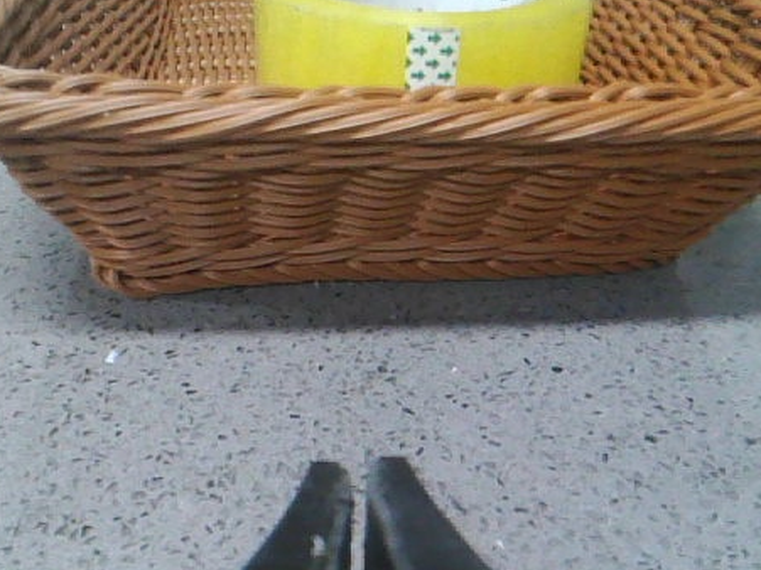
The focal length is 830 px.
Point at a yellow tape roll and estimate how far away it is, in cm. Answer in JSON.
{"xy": [422, 21], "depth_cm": 23.4}
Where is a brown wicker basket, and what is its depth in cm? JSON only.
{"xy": [390, 186], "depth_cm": 20.2}
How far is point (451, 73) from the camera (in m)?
0.24
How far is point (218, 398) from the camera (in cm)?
20.2
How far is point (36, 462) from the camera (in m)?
0.18
